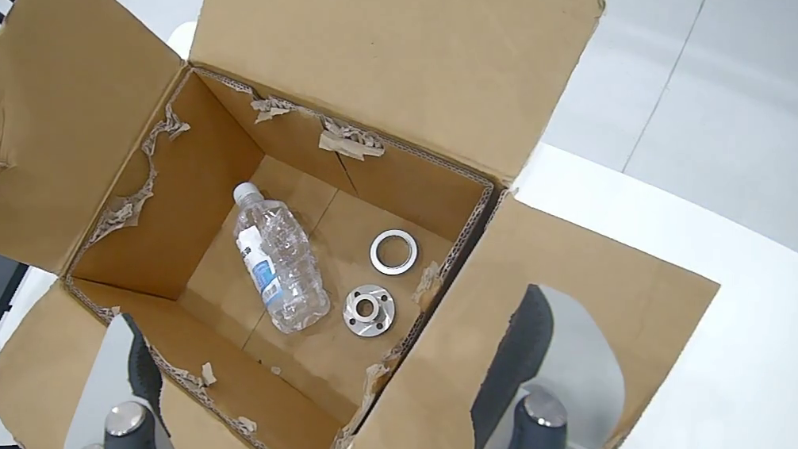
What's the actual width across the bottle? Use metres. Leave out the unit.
0.070
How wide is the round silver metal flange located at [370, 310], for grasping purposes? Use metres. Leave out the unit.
0.057
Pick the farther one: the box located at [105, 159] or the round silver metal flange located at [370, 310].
round silver metal flange
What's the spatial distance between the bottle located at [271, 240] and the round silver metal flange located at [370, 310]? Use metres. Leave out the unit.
0.130
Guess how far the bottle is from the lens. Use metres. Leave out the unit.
0.410
